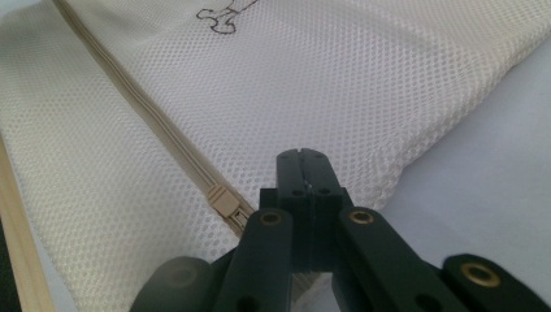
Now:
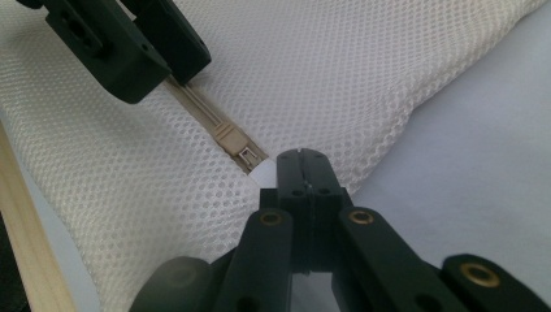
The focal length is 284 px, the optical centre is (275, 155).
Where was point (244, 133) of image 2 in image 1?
[237, 192]
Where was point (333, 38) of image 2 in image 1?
[324, 92]
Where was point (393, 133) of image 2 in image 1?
[380, 195]
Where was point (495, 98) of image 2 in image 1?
[484, 150]
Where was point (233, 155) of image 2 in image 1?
[225, 217]
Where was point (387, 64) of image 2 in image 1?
[376, 120]
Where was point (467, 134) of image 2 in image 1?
[456, 189]
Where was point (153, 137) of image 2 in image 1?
[153, 199]
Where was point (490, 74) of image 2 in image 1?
[478, 126]
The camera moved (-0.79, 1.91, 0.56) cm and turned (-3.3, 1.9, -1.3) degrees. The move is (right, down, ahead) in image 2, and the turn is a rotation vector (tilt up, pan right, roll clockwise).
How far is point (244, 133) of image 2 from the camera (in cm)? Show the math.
Match in image 1: (237, 192)
Lens distortion: small
Corrected for the turn = (237, 192) rotated by (3.3, -1.9, 1.3) degrees = (227, 175)
Parallax in y = 175 - 133 = 42 px
Pixels from centre = 175 - 155 = 20 px
Depth = (focal length · move down - pixels from centre · move ahead) / parallax = (284 · 1.91 - 20 · 0.56) / 42 = (542.44 - 11.2) / 42 = 531.24 / 42 = 12.6 cm
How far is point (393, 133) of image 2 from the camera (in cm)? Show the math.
Match in image 1: (380, 195)
Lens distortion: small
Corrected for the turn = (380, 195) rotated by (3.3, -1.9, 1.3) degrees = (368, 180)
Parallax in y = 180 - 133 = 47 px
Pixels from centre = 180 - 155 = 25 px
Depth = (focal length · move down - pixels from centre · move ahead) / parallax = (284 · 1.91 - 25 · 0.56) / 47 = (542.44 - 14) / 47 = 528.44 / 47 = 11.2 cm
